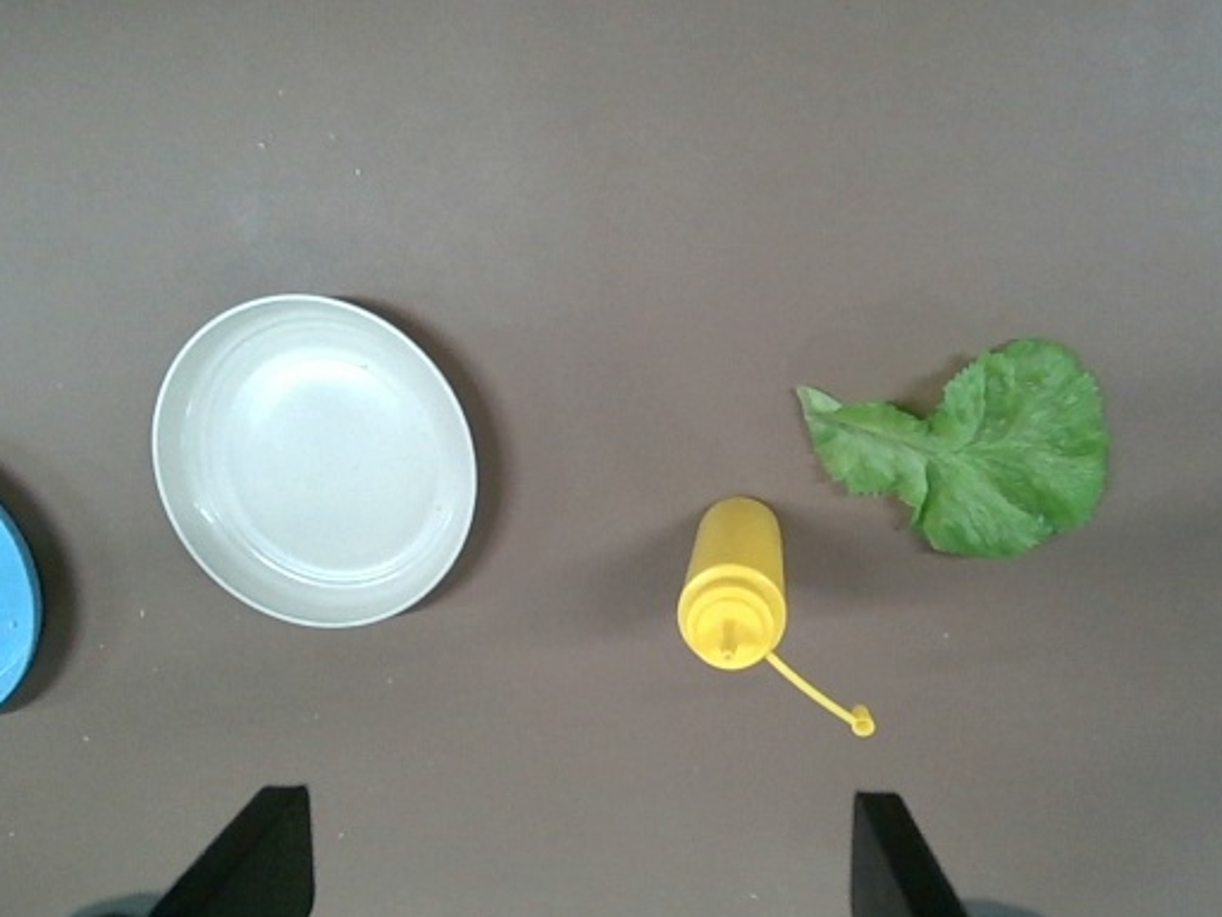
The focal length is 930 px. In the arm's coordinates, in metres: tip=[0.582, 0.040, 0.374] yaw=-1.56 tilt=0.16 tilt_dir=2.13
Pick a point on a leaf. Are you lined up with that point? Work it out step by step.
Leaf: at (1003, 471)
Spot straight below the gripper: (713, 453)
Offset right in the picture ~ 0.158 m
Offset up in the picture ~ -0.007 m
Picture right, in the arm's axes = (cos(yaw), sin(yaw)) = (cos(-1.56), sin(-1.56)) = (0.011, -1.000)
Picture up, in the arm's axes = (-sin(yaw), cos(yaw)) = (1.000, 0.011)
Move = offset right * picture right + offset up * picture up = 0.158 * (0.011, -1.000) + (-0.007) * (1.000, 0.011) = (-0.005, -0.158) m
Goal = tip + move = (0.582, 0.040) + (-0.005, -0.158) = (0.577, -0.118) m
Length of the move = sqrt((-0.005)**2 + (-0.158)**2) = 0.158 m
Lined up (within 0.02 m)? 0.158 >= 0.02, so no
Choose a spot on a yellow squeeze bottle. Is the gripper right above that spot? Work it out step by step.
Yellow squeeze bottle: at (731, 610)
Spot straight below the gripper: (713, 453)
Offset right in the picture ~ 0.016 m
Offset up in the picture ~ -0.041 m
Picture right, in the arm's axes = (cos(yaw), sin(yaw)) = (cos(-1.56), sin(-1.56)) = (0.011, -1.000)
Picture up, in the arm's axes = (-sin(yaw), cos(yaw)) = (1.000, 0.011)
Move = offset right * picture right + offset up * picture up = 0.016 * (0.011, -1.000) + (-0.041) * (1.000, 0.011) = (-0.041, -0.016) m
Goal = tip + move = (0.582, 0.040) + (-0.041, -0.016) = (0.541, 0.024) m
Length of the move = sqrt((-0.041)**2 + (-0.016)**2) = 0.044 m
Lined up (within 0.02 m)? 0.044 >= 0.02, so no
